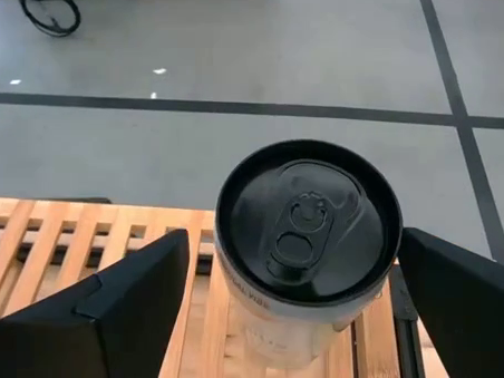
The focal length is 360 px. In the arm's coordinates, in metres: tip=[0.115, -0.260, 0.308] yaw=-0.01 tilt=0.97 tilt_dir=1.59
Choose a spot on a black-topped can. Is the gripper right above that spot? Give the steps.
Black-topped can: at (309, 221)
Going straight down, the gripper lands at: (298, 241)
Error right in the picture ≈ 0.003 m
Error up in the picture ≈ 0.003 m
Picture right, in the arm's axes = (cos(yaw), sin(yaw)) = (cos(-0.01), sin(-0.01)) = (1.000, -0.010)
Picture up, in the arm's axes = (-sin(yaw), cos(yaw)) = (0.010, 1.000)
Move = error right · picture right + error up · picture up = 0.003 · (1.000, -0.010) + 0.003 · (0.010, 1.000) = (0.003, 0.003) m
Goal = tip + move = (0.115, -0.260) + (0.003, 0.003) = (0.118, -0.257) m
Distance to move = √(0.003² + 0.003²) = 0.004 m
Lined up (within 0.02 m)? 0.004 < 0.02, so yes
